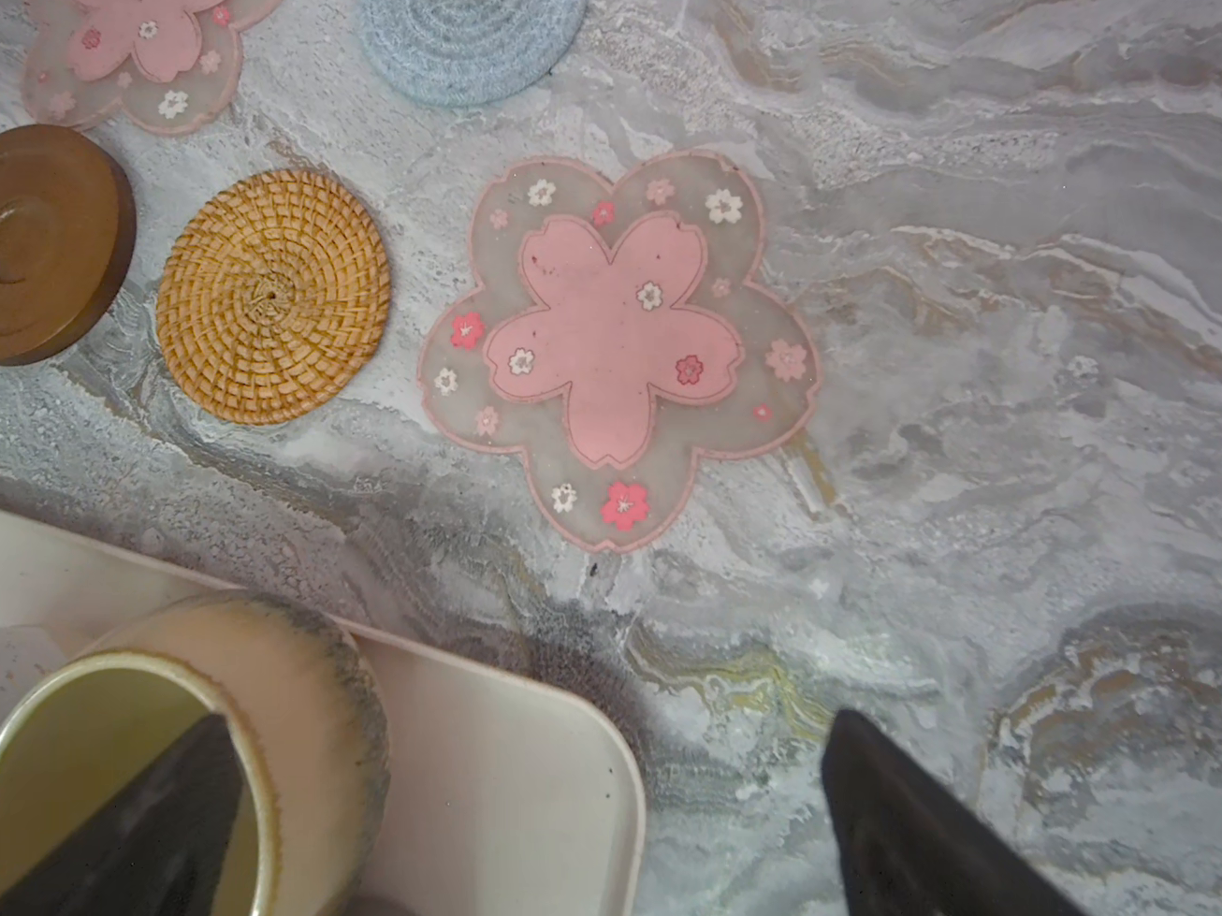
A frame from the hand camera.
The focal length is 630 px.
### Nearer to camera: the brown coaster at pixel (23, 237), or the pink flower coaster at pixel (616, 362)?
the pink flower coaster

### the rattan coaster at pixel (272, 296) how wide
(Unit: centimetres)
10.7 centimetres

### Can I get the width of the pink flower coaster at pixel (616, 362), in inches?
5.7 inches

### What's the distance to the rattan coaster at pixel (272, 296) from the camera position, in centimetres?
27.6 centimetres

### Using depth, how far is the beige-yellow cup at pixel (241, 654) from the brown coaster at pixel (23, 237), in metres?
0.248 metres

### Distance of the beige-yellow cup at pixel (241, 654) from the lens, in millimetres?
168 millimetres

